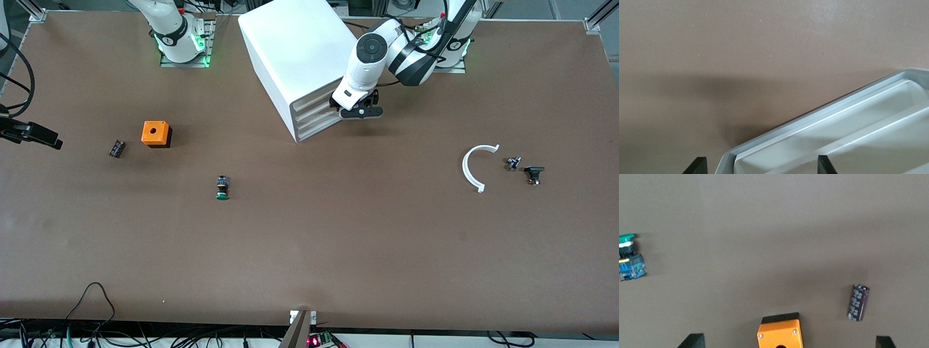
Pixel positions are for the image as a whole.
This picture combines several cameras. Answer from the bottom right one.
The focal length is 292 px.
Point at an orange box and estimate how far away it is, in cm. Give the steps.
Location: (780, 343)
Opposite edges: (759, 346), (802, 340)
Size in pixels = sqrt((802 - 759)^2 + (346 - 340)^2) = 43 px
Real size: about 7.5 cm
Distance from the camera = focal length * real size / size in pixels = 292 * 7.5 / 43 = 50.9 cm
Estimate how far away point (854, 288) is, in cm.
53.6
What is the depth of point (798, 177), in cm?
50.8
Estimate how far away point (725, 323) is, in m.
0.556
